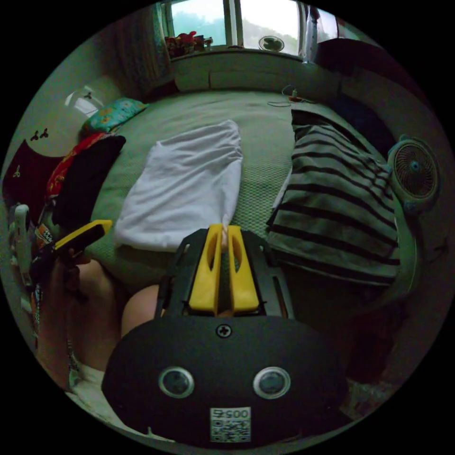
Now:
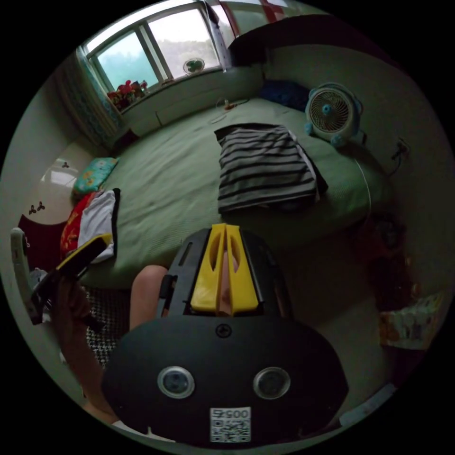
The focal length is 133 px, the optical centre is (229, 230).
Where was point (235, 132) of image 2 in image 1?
[326, 128]
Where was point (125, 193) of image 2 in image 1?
[129, 146]
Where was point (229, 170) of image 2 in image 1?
[317, 185]
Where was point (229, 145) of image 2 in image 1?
[318, 140]
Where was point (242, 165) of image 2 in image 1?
[341, 190]
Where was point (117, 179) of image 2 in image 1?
[132, 126]
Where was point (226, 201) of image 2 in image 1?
[286, 242]
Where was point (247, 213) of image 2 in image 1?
[306, 274]
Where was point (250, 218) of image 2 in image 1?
[306, 284]
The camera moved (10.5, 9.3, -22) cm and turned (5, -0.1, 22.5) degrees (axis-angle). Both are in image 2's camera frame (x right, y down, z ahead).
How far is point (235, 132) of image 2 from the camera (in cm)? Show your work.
Match in image 1: (326, 128)
Lens distortion: too large to triangulate
Depth by eye ~ 45.9 cm
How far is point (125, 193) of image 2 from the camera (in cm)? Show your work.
Match in image 1: (129, 146)
Lens distortion: too large to triangulate
Depth by eye ~ 70.7 cm
